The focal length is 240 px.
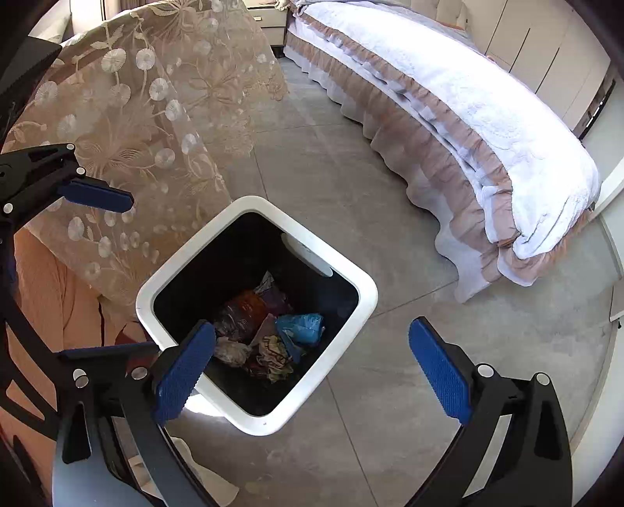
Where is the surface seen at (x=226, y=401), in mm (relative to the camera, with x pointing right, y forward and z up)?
(-77, 180, -132)

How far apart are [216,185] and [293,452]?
0.516 meters

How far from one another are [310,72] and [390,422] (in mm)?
1524

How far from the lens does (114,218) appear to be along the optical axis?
0.211 m

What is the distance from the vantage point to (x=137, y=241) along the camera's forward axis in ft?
0.876

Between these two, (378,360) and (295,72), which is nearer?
(378,360)

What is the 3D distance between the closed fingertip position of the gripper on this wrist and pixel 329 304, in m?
0.221

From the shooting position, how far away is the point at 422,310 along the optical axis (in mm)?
546

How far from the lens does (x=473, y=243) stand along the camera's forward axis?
474 millimetres

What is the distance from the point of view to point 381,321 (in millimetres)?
525

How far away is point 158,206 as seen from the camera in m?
0.256

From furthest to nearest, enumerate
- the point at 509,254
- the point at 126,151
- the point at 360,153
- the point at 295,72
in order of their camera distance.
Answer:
the point at 295,72 → the point at 360,153 → the point at 509,254 → the point at 126,151

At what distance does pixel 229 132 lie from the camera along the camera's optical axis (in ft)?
1.151

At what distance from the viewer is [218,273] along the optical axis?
12.66 inches

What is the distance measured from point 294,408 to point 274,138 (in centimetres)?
83.0

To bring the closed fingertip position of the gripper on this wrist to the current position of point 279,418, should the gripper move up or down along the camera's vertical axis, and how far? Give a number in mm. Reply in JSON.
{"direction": "down", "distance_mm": 109}

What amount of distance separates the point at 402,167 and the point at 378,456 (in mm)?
784

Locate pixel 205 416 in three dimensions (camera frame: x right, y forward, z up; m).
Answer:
(-0.222, 0.385, -0.336)

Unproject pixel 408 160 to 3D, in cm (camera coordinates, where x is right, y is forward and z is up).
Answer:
(28.7, 62.5, 28.3)

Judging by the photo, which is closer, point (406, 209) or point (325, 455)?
point (325, 455)

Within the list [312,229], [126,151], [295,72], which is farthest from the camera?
[295,72]

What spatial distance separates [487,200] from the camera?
1.185 ft

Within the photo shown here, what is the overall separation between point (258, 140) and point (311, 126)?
0.718 ft

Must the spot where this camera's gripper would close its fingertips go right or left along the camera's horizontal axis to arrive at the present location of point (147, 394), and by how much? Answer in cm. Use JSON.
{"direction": "left", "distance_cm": 5.4}

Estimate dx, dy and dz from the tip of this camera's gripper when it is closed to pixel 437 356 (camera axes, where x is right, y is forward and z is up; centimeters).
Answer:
(5.0, -4.8, -0.4)

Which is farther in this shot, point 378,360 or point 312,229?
point 312,229

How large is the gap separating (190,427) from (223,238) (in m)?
0.424
